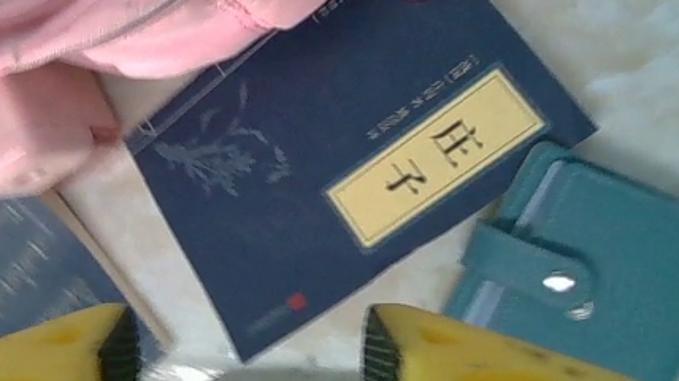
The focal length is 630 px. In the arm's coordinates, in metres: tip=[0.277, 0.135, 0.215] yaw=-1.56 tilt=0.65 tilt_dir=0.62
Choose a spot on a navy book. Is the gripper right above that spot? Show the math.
Navy book: at (359, 172)
Spot straight below the gripper: (425, 209)
Error right in the picture ≈ -0.029 m
Error up in the picture ≈ 0.016 m
Picture right, in the arm's axes = (cos(yaw), sin(yaw)) = (cos(-1.56), sin(-1.56)) = (0.011, -1.000)
Picture up, in the arm's axes = (-sin(yaw), cos(yaw)) = (1.000, 0.011)
Move = error right · picture right + error up · picture up = -0.029 · (0.011, -1.000) + 0.016 · (1.000, 0.011) = (0.016, 0.029) m
New position = tip + move = (0.277, 0.135) + (0.016, 0.029) = (0.293, 0.164) m
Length of the move = √(0.016² + 0.029²) = 0.033 m
Lined up (within 0.02 m)? 0.033 ≥ 0.02, so no
